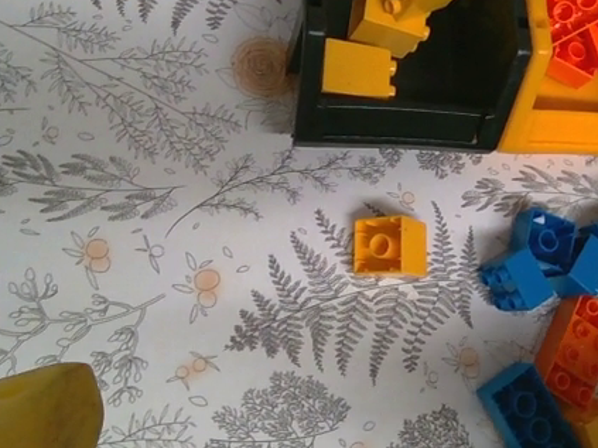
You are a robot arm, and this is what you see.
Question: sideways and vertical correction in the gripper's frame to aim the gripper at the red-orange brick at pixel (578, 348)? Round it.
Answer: Go 0.12 metres right and 0.15 metres down.

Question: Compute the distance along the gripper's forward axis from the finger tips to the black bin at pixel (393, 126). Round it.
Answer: Roughly 0.22 metres ahead of the tips.

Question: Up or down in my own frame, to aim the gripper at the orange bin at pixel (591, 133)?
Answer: Move down.

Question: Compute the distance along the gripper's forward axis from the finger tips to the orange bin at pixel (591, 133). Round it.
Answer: Roughly 0.24 metres ahead of the tips.

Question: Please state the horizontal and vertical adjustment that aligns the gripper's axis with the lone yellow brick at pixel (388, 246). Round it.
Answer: Go 0.01 metres right and 0.09 metres down.

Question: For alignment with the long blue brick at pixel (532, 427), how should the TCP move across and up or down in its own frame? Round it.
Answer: It's 0.09 metres right and 0.18 metres down.

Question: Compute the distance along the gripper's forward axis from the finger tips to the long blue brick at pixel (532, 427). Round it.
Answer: Roughly 0.15 metres ahead of the tips.

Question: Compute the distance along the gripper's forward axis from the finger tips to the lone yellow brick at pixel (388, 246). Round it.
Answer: Roughly 0.19 metres ahead of the tips.

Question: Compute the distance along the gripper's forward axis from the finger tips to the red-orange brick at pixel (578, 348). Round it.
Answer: Roughly 0.18 metres ahead of the tips.

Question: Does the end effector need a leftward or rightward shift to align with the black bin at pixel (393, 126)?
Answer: Looks like right.

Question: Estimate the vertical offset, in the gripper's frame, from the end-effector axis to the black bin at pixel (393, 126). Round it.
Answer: Go 0.03 metres down.

